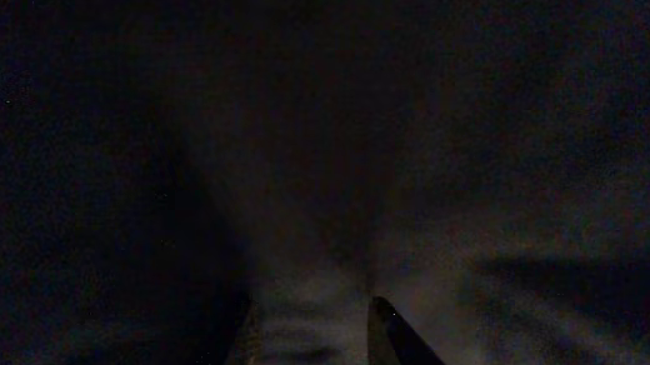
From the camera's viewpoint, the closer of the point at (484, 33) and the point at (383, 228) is the point at (484, 33).
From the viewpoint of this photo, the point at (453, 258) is 12.0 centimeters away.
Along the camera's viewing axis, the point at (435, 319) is 12.7 centimeters out.
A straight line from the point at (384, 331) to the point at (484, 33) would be 6.6 centimeters long.
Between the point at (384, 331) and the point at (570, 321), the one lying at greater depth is the point at (570, 321).
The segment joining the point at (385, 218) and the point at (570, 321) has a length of 8.6 centimeters.
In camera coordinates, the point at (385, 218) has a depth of 10.8 centimeters.
